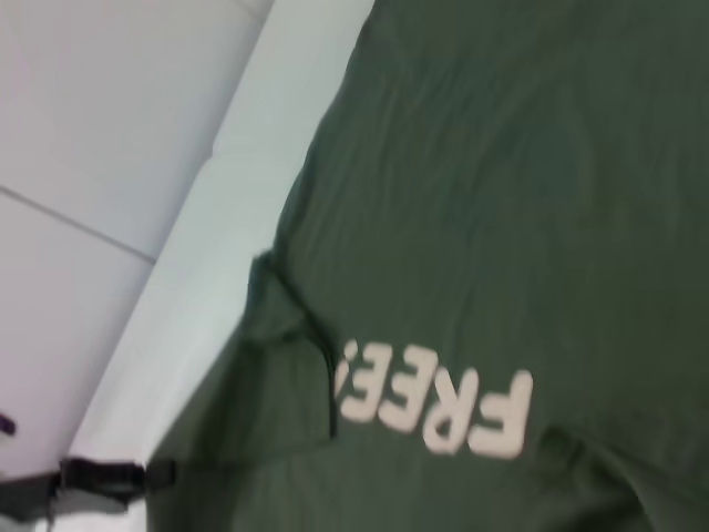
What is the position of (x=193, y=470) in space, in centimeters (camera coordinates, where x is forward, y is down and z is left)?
(52.7, 15.7, 13.1)

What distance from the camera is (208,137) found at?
2.969ft

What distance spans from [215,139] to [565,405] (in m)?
0.675

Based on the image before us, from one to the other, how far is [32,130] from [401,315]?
54.2 cm

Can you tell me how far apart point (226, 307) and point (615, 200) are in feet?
1.331

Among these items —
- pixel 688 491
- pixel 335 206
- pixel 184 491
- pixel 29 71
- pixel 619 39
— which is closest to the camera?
pixel 688 491

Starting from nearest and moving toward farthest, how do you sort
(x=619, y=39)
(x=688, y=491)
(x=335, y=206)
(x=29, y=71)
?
(x=688, y=491) → (x=619, y=39) → (x=335, y=206) → (x=29, y=71)

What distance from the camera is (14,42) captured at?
755mm

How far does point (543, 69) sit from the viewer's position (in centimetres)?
46.6

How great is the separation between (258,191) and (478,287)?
1.212 feet

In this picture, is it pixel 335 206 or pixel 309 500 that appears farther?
pixel 335 206

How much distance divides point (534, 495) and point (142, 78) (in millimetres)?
718

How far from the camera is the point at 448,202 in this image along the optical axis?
477 mm

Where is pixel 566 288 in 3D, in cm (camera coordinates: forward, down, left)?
(37.0, 1.1, -11.3)

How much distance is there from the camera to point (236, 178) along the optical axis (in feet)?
2.576

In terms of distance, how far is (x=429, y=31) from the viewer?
60.3 cm

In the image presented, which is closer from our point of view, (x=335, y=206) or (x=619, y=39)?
(x=619, y=39)

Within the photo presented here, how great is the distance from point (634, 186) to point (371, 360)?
201mm

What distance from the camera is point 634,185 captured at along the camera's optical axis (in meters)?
0.368

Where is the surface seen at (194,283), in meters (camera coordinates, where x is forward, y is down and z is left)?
(0.746, 0.016, 0.185)

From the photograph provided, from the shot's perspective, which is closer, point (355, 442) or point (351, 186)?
point (355, 442)

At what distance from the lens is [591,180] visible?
15.40 inches

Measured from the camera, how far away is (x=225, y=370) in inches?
21.95
